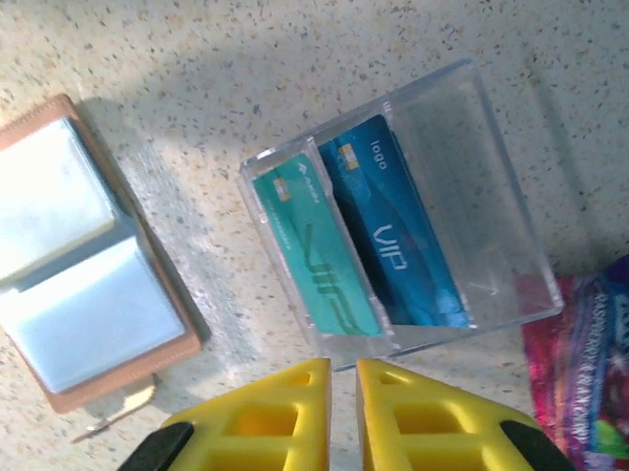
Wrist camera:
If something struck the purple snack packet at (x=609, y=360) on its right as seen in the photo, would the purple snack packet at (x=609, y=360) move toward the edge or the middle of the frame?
the middle
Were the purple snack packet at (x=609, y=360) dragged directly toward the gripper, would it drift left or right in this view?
left
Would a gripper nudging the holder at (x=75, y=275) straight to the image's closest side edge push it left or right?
left
